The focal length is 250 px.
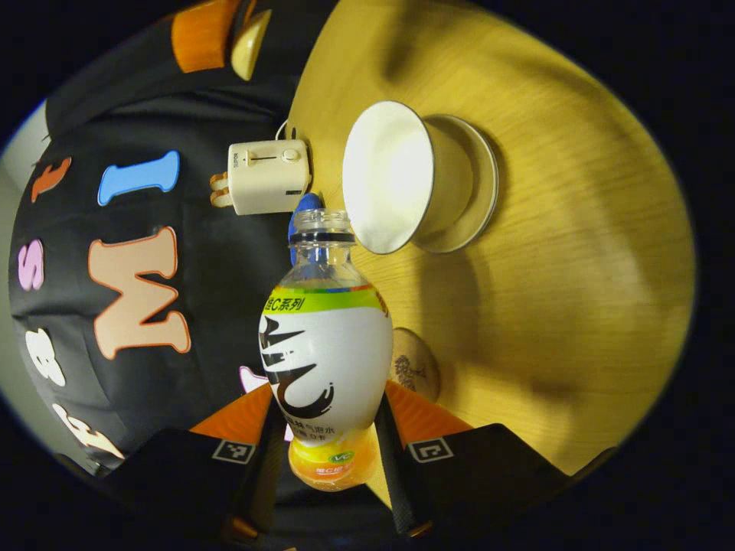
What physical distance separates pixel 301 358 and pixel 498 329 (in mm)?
117

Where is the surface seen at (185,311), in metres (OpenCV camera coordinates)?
(-0.464, 0.107, 0.499)

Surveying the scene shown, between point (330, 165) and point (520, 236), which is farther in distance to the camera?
point (330, 165)

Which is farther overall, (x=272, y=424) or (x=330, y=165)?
(x=330, y=165)

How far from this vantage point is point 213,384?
1.606 ft

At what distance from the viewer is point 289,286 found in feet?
0.29

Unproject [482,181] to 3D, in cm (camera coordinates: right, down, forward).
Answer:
(6.3, -5.5, 11.1)

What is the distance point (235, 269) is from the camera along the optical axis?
0.58m

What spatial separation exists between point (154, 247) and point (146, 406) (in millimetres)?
531

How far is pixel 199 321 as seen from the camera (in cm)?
51.2

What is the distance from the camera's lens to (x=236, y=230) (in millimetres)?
598

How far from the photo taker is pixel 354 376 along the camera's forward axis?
0.08 m

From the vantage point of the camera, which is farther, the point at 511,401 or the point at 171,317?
the point at 171,317

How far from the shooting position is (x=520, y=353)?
0.12 metres

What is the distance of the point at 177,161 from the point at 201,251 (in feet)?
1.28

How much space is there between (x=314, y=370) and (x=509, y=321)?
11.3 centimetres

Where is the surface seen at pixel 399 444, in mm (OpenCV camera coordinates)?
(14, 68, 68)

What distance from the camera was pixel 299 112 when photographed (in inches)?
19.34

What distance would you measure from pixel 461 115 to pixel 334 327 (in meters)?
0.16

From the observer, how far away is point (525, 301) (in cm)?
11.4

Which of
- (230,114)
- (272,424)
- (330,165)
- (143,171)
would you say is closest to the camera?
(272,424)

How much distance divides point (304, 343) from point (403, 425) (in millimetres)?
56

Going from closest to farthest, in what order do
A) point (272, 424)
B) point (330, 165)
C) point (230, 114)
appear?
point (272, 424)
point (330, 165)
point (230, 114)
